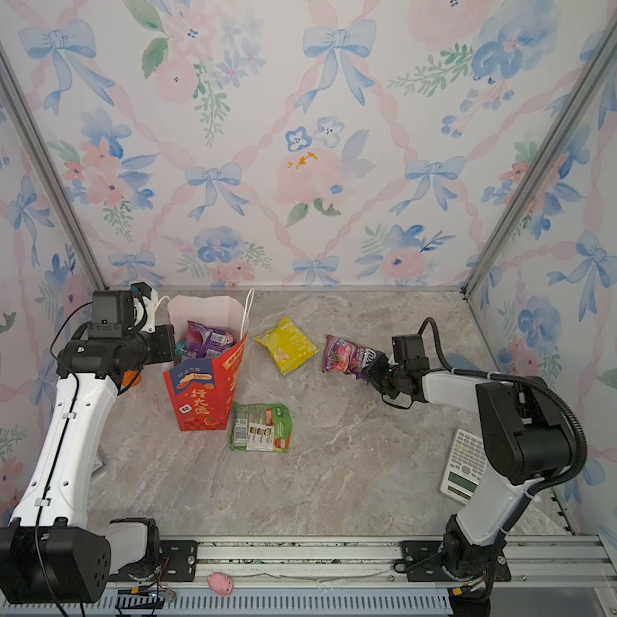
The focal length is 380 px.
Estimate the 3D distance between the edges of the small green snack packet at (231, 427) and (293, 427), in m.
0.151
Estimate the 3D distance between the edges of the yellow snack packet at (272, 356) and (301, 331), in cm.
11.3
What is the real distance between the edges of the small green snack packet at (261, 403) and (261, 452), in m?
0.118
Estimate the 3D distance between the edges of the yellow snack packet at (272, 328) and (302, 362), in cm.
12.7
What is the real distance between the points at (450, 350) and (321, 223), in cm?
51.1
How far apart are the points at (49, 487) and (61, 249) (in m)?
0.835
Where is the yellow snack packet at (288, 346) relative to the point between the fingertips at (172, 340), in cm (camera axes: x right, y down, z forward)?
25.5, 2.7, 27.6
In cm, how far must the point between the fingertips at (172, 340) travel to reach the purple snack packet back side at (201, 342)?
9.7
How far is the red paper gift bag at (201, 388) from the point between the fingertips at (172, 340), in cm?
12.2
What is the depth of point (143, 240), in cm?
113.5
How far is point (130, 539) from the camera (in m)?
0.601
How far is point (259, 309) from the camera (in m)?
1.188
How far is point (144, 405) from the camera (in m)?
0.975
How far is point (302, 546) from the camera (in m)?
0.785
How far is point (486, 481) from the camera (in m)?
0.592
